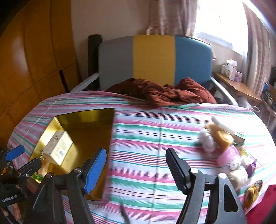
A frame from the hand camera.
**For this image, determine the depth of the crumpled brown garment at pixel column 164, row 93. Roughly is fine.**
Its depth is about 42 centimeters.

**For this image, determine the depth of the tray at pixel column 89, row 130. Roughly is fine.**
Its depth is about 35 centimeters.

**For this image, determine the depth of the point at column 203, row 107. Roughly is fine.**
Its depth is about 41 centimeters.

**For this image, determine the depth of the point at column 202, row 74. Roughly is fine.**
Its depth is about 78 centimeters.

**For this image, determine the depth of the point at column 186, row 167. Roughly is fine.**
Its depth is about 7 centimeters.

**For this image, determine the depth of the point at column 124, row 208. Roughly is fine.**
Its depth is about 16 centimeters.

